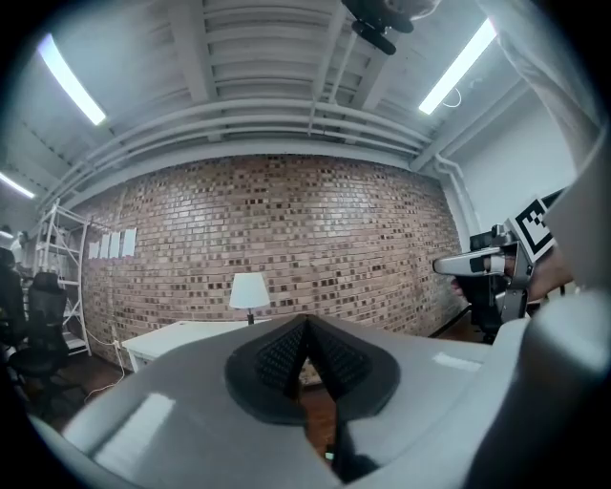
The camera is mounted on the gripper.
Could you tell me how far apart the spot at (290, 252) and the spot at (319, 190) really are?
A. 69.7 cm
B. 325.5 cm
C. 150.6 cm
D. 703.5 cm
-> A
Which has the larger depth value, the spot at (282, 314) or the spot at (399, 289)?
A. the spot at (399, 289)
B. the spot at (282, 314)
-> A
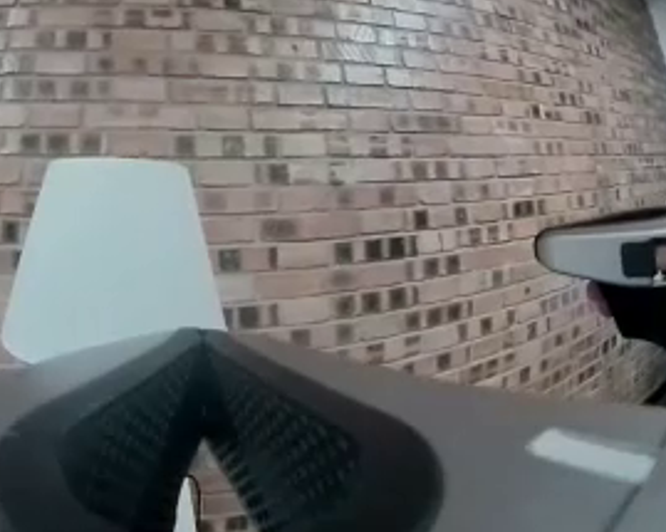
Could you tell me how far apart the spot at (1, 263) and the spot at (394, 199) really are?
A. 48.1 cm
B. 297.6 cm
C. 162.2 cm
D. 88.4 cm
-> D
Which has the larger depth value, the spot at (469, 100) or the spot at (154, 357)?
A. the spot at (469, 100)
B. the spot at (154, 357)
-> A
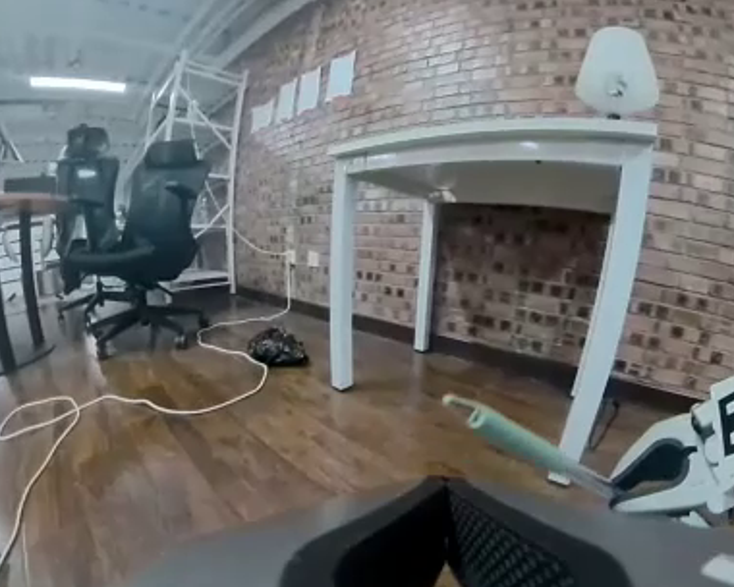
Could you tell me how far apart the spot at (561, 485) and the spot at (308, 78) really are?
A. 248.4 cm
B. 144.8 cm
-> A
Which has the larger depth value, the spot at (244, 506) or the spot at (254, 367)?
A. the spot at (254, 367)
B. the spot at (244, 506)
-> A
